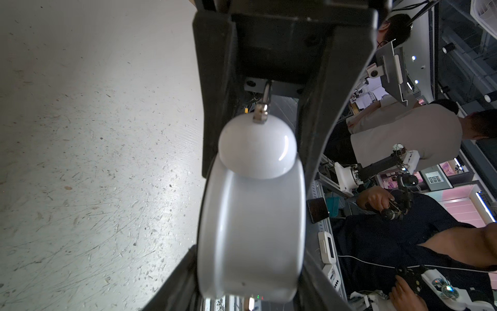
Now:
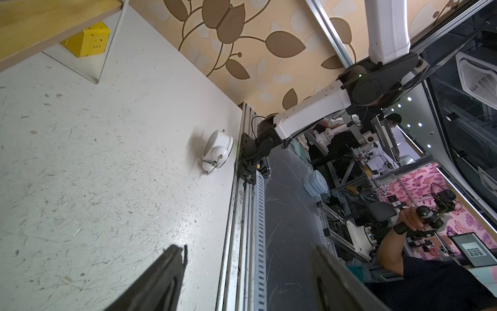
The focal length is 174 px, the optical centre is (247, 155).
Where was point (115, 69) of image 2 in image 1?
out of view
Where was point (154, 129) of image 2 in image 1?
[88, 60]
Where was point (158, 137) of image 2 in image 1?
[97, 73]
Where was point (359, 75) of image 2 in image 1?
moved
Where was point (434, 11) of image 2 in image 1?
out of view
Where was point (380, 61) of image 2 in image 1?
out of view
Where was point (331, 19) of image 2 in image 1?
out of view
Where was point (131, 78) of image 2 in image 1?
out of view
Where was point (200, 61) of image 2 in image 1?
out of view
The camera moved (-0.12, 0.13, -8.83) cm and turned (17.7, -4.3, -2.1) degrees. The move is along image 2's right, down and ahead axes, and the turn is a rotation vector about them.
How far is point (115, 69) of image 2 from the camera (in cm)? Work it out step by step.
Same point in image 1: out of view, so can't triangulate
Depth by eye ≈ 38.8 cm
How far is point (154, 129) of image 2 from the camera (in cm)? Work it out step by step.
Same point in image 1: (88, 60)
Lens distortion: small, but non-square pixels can throw off triangulation
Depth by eye ≈ 38.7 cm
